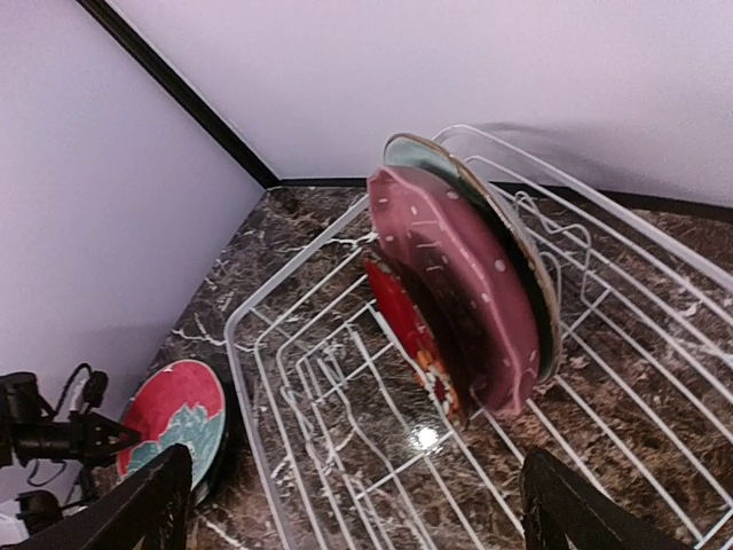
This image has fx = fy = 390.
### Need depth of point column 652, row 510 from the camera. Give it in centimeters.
Close to 18.3 centimeters.

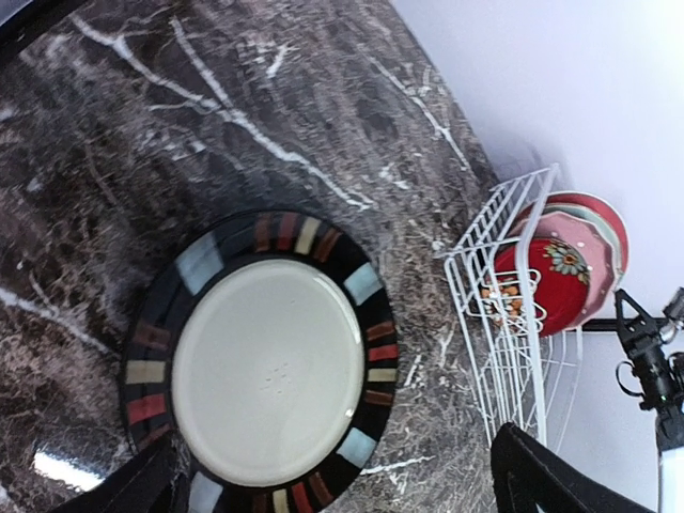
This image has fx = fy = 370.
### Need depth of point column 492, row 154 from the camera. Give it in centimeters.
Close to 58.7 centimeters.

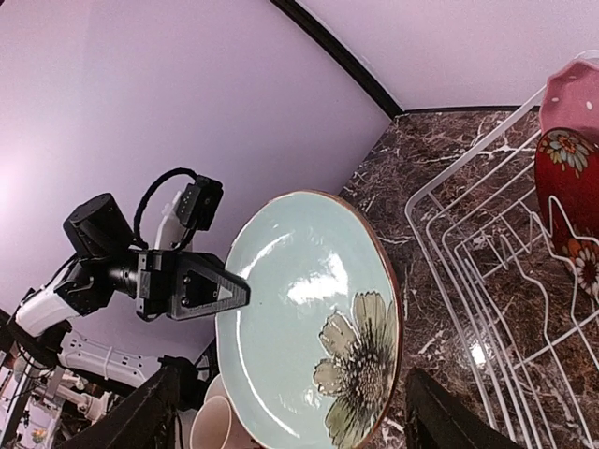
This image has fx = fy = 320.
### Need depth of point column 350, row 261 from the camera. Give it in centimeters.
Close to 18.7 centimeters.

